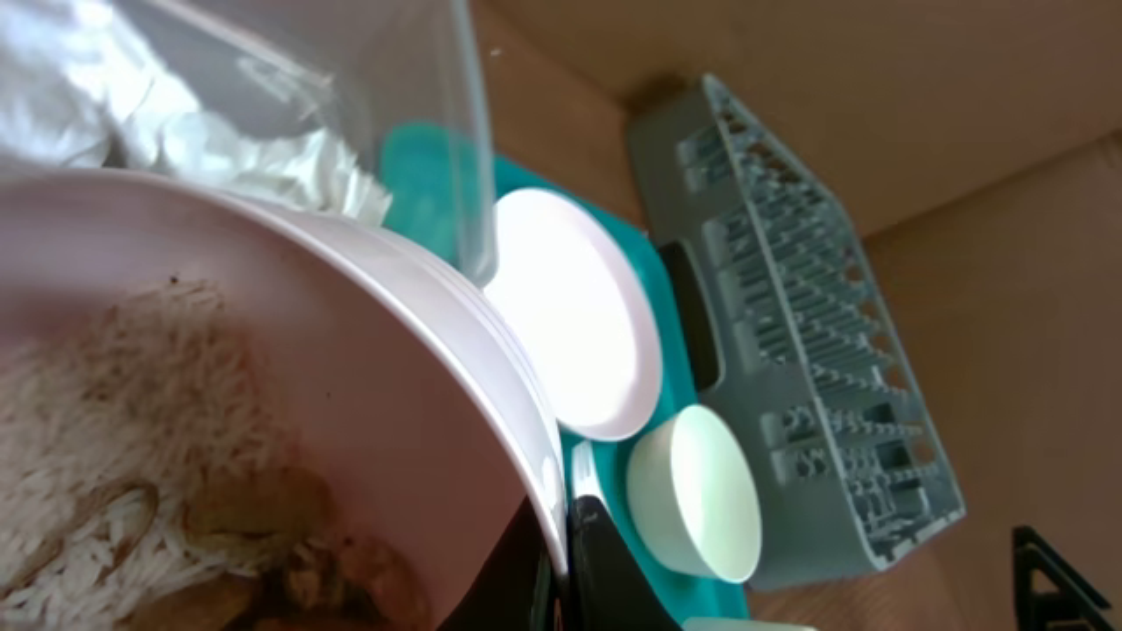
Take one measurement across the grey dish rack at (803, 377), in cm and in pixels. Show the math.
Actual span ≈ 49.7 cm
Opposite edges: (727, 90), (865, 572)
Span in the image = √((865 − 727)² + (572 − 90)²) = 501 px
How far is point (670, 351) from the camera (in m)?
0.50
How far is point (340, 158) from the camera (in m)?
0.25
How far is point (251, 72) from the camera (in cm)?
29.2
